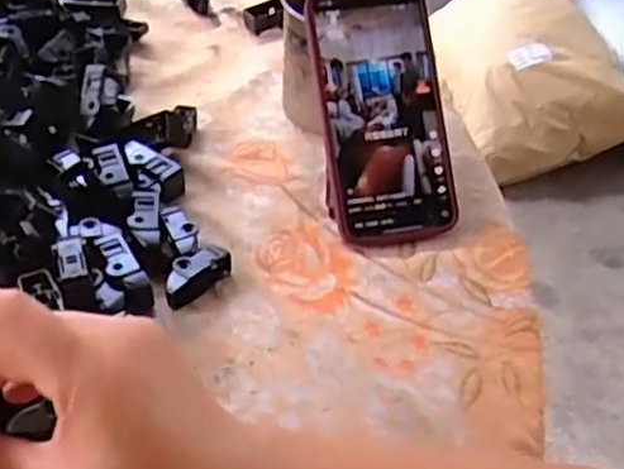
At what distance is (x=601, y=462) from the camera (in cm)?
121.1

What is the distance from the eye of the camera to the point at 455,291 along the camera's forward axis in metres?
0.429

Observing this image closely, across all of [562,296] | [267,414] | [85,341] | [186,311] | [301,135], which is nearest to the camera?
[85,341]

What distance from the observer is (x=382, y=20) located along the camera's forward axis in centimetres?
45.6

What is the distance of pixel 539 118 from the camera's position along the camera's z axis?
1.430 meters

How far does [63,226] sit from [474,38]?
1244mm

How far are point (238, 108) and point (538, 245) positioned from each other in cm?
111.4

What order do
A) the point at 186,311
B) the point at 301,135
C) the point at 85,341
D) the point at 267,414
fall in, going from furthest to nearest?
the point at 301,135
the point at 186,311
the point at 267,414
the point at 85,341

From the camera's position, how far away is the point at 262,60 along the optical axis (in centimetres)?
59.4

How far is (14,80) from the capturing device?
1.724 ft

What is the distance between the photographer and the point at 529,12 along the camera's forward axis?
1.477 meters

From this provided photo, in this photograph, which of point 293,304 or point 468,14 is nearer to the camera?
point 293,304

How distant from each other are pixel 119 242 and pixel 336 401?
15.7 centimetres

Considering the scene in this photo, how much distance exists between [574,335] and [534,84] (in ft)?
1.592

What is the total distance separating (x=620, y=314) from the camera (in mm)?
1372

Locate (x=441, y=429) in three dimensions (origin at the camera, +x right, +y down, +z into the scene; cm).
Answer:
(6.5, 9.8, 36.3)

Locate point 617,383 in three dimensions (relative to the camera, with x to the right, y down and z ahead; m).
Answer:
(0.520, 0.255, 1.240)

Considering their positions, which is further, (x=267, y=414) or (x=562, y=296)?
(x=562, y=296)

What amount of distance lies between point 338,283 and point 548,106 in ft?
3.632

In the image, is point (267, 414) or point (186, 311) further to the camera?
point (186, 311)

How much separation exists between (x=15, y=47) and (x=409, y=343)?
35.5 centimetres

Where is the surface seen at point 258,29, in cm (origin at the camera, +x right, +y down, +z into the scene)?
(-4.5, -17.1, 61.7)

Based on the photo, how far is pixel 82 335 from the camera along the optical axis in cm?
23.1
